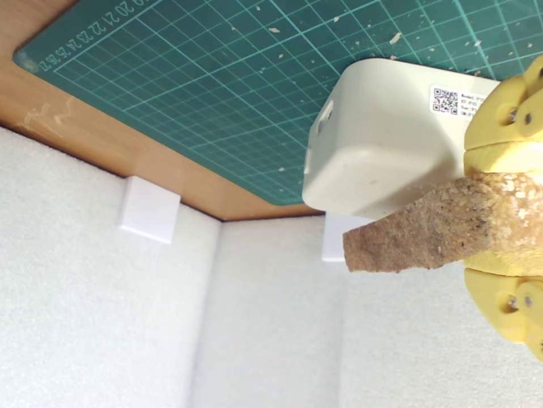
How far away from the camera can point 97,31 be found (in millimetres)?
249

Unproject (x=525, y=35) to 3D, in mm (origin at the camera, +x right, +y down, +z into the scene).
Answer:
(120, -79, 210)

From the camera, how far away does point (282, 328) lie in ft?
1.625

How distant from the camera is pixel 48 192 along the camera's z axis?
0.414m

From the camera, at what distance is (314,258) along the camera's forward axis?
1.651ft

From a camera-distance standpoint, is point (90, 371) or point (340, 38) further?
point (90, 371)

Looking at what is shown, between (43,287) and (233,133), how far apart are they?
245 mm

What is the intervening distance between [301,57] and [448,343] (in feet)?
0.943

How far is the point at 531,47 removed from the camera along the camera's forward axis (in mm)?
216

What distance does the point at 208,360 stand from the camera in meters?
0.540

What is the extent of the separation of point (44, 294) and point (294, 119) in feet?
0.975

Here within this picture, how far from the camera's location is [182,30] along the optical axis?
23.9cm

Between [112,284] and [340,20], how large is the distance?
37.0cm

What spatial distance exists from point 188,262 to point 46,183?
208 mm

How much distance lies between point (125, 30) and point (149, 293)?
1.099 feet

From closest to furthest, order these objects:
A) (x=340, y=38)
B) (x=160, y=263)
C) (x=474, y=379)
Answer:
(x=340, y=38) < (x=474, y=379) < (x=160, y=263)

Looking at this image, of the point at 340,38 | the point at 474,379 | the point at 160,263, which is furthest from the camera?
the point at 160,263

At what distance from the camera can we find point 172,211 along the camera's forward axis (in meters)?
0.522

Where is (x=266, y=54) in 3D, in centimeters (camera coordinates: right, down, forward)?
(-0.3, -8.7, 24.9)

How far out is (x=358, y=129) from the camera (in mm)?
231

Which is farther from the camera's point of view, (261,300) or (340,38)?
(261,300)

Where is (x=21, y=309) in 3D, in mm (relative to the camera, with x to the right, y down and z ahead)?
(-237, 100, 383)

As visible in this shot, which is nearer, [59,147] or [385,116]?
[385,116]
